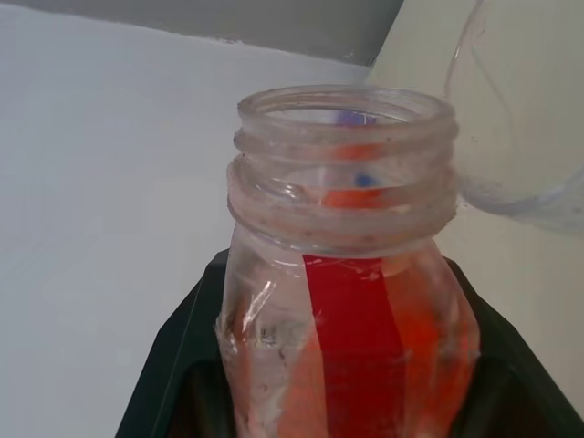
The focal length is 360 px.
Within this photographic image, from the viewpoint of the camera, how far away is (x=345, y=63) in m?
0.816

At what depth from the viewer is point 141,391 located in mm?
58

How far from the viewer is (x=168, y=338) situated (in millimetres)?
66

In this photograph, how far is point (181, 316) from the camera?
7.0 cm

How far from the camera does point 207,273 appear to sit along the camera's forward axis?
73 millimetres

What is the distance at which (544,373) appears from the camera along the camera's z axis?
0.212 feet
